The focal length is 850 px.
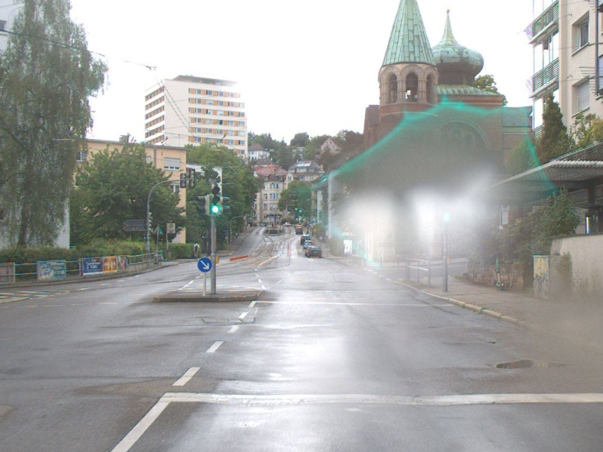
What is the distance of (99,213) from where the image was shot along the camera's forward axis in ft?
259

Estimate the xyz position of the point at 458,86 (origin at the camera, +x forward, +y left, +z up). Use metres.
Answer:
(77.09, -14.22, 12.00)

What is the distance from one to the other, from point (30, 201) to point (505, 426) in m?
43.3

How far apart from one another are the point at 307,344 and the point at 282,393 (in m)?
4.12

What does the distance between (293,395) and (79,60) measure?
42.2 meters

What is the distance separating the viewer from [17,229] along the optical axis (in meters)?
45.6

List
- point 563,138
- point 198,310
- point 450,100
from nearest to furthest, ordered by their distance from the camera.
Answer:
1. point 198,310
2. point 563,138
3. point 450,100

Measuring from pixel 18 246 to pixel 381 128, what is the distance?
1263 inches

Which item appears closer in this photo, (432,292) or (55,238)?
(432,292)

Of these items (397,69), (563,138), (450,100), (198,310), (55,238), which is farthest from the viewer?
(450,100)

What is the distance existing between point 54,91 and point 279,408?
4265 centimetres

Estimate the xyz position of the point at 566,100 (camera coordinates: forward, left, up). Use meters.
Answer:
(40.71, -12.70, 5.76)

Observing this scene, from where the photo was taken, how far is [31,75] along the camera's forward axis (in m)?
47.0

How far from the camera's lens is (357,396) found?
8483 millimetres

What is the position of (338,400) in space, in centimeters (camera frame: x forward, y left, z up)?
(831, -37, -163)

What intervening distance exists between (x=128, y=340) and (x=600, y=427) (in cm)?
842

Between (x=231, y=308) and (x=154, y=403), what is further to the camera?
(x=231, y=308)

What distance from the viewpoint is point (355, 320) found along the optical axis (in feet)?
57.3

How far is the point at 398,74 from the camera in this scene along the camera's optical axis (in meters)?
67.4

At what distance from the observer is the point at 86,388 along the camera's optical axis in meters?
8.91

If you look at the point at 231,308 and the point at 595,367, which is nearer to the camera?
the point at 595,367

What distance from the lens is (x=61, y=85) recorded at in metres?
47.5

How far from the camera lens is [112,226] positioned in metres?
76.2
